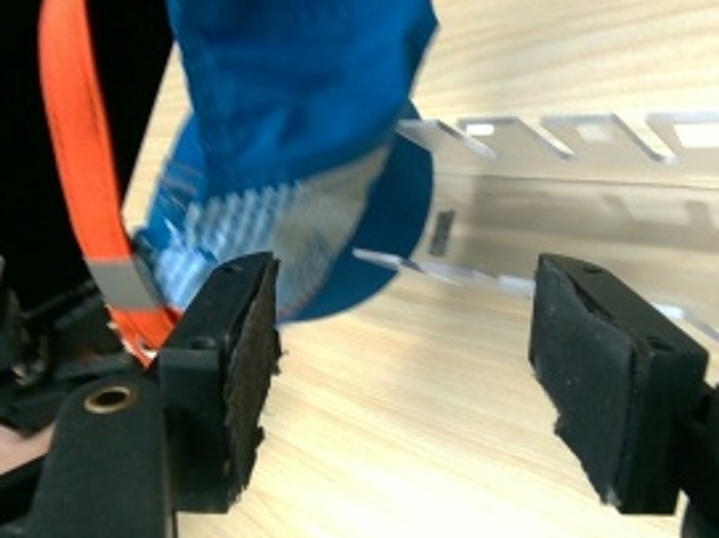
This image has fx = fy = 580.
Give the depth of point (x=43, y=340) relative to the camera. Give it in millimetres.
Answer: ~362 millimetres.
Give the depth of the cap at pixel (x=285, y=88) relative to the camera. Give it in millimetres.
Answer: ~150 millimetres.
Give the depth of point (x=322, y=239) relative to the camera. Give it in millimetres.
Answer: ~173 millimetres.
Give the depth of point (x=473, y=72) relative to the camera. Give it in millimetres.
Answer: ~333 millimetres.
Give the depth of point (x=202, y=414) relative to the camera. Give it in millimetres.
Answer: ~72 millimetres.
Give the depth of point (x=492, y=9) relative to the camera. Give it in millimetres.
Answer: ~335 millimetres.
